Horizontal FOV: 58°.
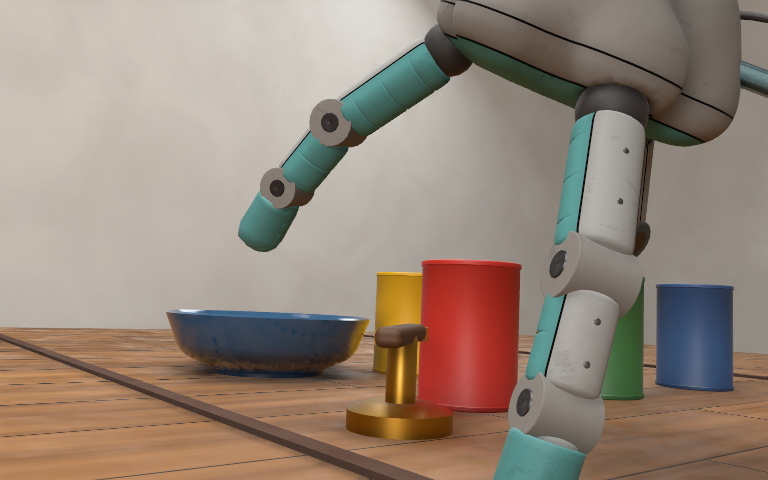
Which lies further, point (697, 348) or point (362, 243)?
point (362, 243)

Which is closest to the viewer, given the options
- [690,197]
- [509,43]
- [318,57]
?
[509,43]

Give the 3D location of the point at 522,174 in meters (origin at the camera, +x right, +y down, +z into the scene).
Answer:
(0.549, -0.260, 2.721)

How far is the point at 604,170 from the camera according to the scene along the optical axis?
208mm

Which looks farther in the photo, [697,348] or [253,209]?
[697,348]

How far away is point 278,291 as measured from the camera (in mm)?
2018

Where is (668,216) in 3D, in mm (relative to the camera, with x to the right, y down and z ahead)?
(1212, -100, 2922)

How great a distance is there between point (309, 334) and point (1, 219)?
1.327 meters

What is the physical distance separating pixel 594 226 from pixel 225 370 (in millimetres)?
435

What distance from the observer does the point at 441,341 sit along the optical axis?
0.437 meters

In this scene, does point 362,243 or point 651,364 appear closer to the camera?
point 651,364

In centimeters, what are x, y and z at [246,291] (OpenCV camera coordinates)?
(-39.2, 14.7, 195.4)

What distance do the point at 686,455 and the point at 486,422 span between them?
108 mm

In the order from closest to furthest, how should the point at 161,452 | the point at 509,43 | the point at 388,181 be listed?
1. the point at 509,43
2. the point at 161,452
3. the point at 388,181

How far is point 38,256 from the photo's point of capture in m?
1.624

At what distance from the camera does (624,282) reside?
0.642ft

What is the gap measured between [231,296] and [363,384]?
143.7cm

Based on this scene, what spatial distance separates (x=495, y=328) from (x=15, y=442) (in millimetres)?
270

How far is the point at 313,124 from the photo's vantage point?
1.025 ft

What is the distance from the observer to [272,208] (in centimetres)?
32.6

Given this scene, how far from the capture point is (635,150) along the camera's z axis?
214mm

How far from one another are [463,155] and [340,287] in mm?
727

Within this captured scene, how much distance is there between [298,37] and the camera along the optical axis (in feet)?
6.895
